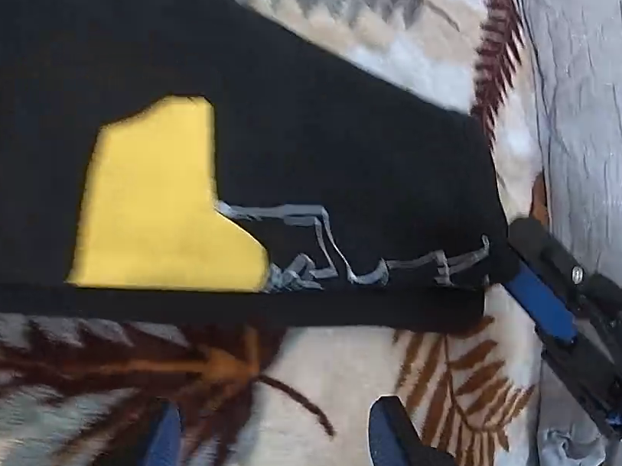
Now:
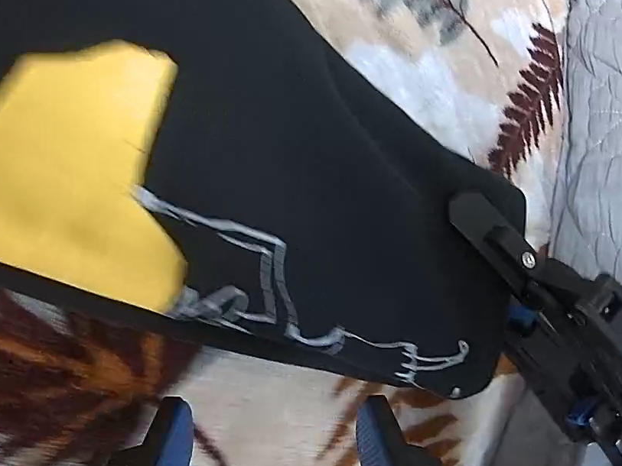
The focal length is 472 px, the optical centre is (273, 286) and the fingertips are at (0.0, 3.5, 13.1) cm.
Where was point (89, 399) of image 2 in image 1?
[214, 389]
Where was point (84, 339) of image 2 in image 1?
[198, 344]
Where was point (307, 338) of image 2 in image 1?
[363, 277]
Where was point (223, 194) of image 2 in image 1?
[275, 187]
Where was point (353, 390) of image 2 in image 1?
[408, 334]
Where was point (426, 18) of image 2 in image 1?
[389, 11]
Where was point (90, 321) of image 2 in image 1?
[200, 329]
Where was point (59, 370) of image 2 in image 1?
[185, 373]
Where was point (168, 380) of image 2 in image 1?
[267, 361]
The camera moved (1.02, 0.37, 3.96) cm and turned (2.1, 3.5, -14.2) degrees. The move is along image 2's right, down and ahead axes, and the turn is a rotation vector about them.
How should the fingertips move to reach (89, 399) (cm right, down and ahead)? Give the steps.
Same point in image 1: (214, 389)
Lens distortion: too large to triangulate
Depth ≈ 11.8 cm
Right of the camera ≈ -5.0 cm
Down from the camera ≈ 3.1 cm
Offset = (right, down, depth) - fingertips = (-5.0, 3.1, 11.8) - (0.0, 3.5, 13.1) = (-5.0, -0.4, -1.3) cm
Would closing now pinch that exact spot? maybe
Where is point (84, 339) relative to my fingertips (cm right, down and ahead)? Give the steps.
Same point in image 1: (198, 344)
Lens distortion: too large to triangulate
Depth ≈ 11.8 cm
Right of the camera ≈ -5.0 cm
Down from the camera ≈ 1.4 cm
Offset = (right, down, depth) - fingertips = (-5.0, 1.4, 11.8) - (0.0, 3.5, 13.1) = (-5.0, -2.1, -1.3) cm
Would closing now pinch that exact spot? no
